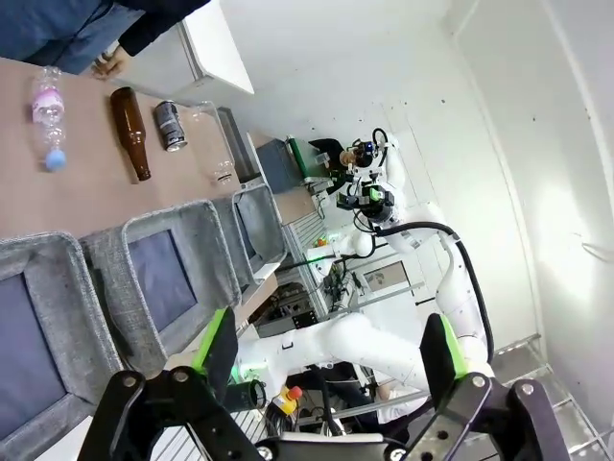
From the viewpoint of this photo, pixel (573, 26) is 1.25 m away.
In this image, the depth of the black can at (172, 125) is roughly 0.73 m.
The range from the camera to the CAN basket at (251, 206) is 1.02 m.
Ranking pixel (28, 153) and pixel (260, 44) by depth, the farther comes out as pixel (260, 44).
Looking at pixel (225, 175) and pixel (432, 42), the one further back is pixel (432, 42).
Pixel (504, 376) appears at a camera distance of 2.94 m.
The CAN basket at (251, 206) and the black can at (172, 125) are 0.36 m apart.
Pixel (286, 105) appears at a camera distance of 3.46 m.
